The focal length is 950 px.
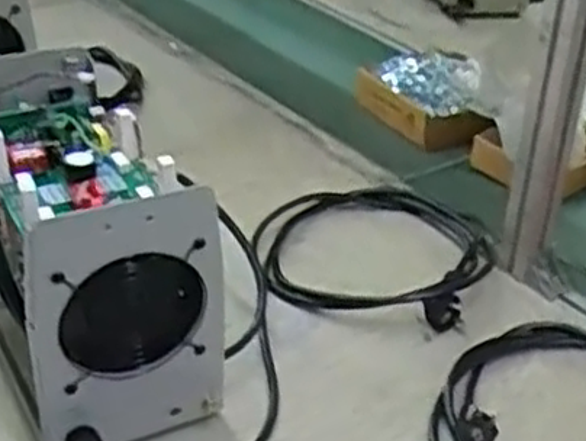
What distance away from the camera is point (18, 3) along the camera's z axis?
109.5 cm

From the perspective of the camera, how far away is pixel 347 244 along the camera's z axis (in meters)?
1.071

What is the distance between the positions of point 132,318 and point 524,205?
1.498 feet

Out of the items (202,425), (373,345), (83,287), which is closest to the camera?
(83,287)

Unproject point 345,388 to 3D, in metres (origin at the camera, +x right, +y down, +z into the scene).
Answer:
(0.049, 0.156, 0.874)

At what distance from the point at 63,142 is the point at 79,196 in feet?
0.361

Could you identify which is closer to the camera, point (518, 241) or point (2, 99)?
point (2, 99)

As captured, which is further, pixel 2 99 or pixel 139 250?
pixel 2 99

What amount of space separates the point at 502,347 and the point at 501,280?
0.415 feet

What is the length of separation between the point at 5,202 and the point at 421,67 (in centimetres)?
72.4

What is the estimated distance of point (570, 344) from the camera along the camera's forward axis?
912mm

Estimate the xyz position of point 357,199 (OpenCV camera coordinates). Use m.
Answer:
(0.079, -0.025, 1.149)

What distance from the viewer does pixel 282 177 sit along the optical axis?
121.8 cm

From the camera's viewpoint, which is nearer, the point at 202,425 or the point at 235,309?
the point at 202,425

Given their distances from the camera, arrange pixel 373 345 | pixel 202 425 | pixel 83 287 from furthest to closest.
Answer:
pixel 373 345, pixel 202 425, pixel 83 287

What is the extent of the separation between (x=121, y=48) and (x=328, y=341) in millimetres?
824

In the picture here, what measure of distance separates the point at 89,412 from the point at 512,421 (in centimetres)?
36.5

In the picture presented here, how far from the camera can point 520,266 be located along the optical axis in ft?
3.345

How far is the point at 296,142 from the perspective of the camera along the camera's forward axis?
4.108 feet

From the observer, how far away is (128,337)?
0.735m

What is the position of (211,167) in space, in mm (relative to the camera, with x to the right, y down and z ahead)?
(-101, -65, 1200)

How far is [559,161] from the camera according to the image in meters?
0.958

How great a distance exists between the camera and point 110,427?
2.539 feet
